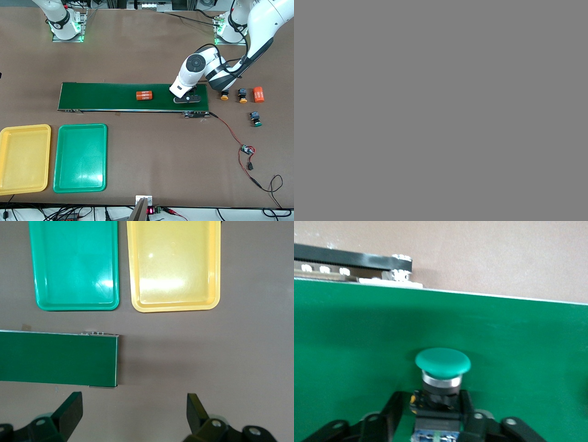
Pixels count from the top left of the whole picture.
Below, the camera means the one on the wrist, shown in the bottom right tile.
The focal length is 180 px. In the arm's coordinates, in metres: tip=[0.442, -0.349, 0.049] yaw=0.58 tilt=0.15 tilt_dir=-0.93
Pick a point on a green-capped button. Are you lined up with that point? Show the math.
Green-capped button: pixel (442, 361)
Spot straight below the gripper: (431, 400)
Offset right in the picture ≈ 0.012 m
Offset up in the picture ≈ 0.051 m
Picture right, in the arm's axes = (cos(yaw), sin(yaw)) = (cos(0.58), sin(0.58)) = (0.836, 0.548)
Picture up, in the arm's axes = (-sin(yaw), cos(yaw)) = (-0.548, 0.836)
Move = offset right × picture right + offset up × picture up = 0.012 × (0.836, 0.548) + 0.051 × (-0.548, 0.836) = (-0.018, 0.049) m
Target = tip + move = (0.442, -0.349) + (-0.018, 0.049) = (0.424, -0.300) m
Distance to move = √((-0.018)² + 0.049²) = 0.052 m
Lined up (within 0.02 m)? 0.052 ≥ 0.02, so no
